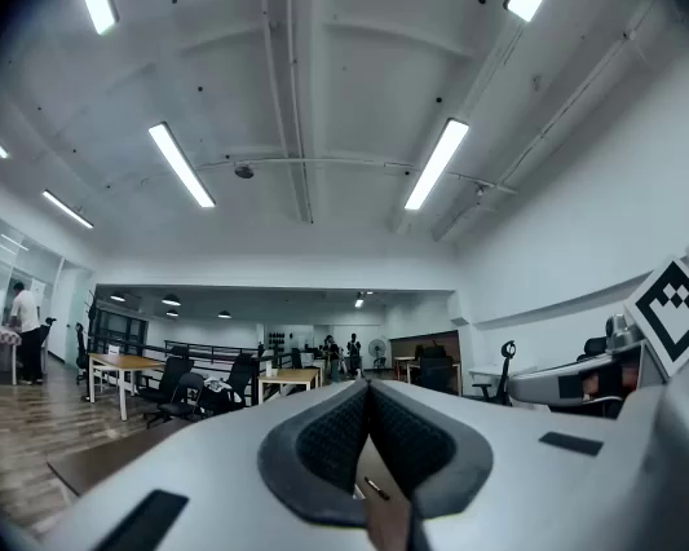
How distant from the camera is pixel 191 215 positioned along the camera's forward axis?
10.473 ft

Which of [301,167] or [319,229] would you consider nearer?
[301,167]

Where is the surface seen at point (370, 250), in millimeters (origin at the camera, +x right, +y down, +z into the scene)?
(435, -432, 3273)

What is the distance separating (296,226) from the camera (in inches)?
131.06

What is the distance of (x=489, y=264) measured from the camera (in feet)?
8.184

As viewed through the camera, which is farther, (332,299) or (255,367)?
(332,299)

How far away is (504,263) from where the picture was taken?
2191mm

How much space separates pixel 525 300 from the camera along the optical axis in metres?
1.817

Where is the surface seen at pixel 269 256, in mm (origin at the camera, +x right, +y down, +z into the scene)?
(-1231, -312, 3122)

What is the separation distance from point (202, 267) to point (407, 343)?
505.4 cm

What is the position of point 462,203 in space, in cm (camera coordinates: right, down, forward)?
(172.6, -109.6, 251.8)

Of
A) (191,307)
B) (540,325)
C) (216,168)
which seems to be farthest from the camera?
(191,307)

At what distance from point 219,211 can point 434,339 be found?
511.8 centimetres

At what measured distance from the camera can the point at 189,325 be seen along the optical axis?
4654 millimetres

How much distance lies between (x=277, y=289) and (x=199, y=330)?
3.625 metres

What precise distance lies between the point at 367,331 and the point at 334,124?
4.638 metres

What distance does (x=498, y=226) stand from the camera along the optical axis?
230.0 centimetres

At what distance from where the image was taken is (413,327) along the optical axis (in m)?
4.813

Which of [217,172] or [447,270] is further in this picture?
[447,270]

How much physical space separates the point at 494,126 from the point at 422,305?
407.3 cm

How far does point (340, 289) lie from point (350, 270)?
0.345m

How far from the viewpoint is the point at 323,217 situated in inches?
132.40

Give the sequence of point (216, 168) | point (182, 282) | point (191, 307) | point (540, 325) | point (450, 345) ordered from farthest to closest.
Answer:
point (191, 307)
point (450, 345)
point (182, 282)
point (216, 168)
point (540, 325)
